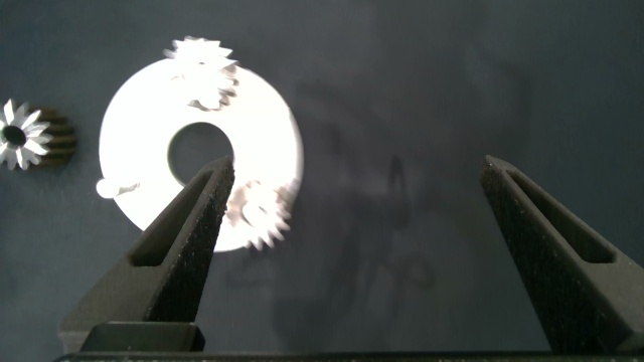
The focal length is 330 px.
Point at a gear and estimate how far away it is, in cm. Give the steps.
Position in the image: (206, 66)
Endpoints: (183, 80), (233, 60)
Size in the image = √((233 − 183)² + (80 − 60)²) = 54 px
Actual size ≈ 3.4 cm
Distance = focal length × actual size / size in the image = 330 × 3.4 / 54 = 20.8 cm
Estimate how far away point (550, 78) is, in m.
0.242
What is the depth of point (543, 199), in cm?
9.8
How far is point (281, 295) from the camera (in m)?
0.255
